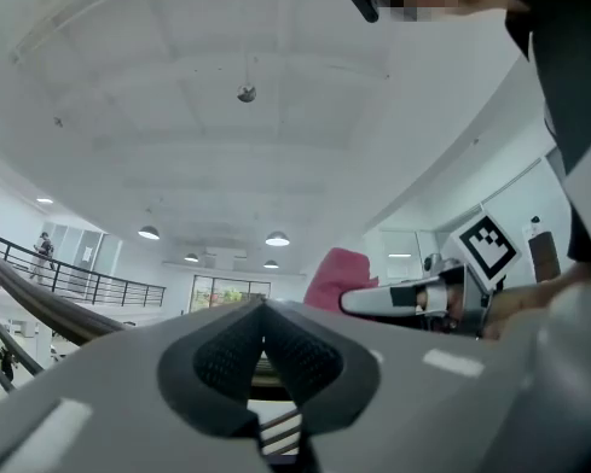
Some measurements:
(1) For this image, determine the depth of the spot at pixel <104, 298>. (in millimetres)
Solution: 3018
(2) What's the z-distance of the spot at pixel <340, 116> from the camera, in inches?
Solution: 91.8
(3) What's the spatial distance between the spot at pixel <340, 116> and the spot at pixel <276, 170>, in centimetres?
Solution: 154.5
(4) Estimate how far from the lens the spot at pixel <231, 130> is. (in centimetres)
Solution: 243.4
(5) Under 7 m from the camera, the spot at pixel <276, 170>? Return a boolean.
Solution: true
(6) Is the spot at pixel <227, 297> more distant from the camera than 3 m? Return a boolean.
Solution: true
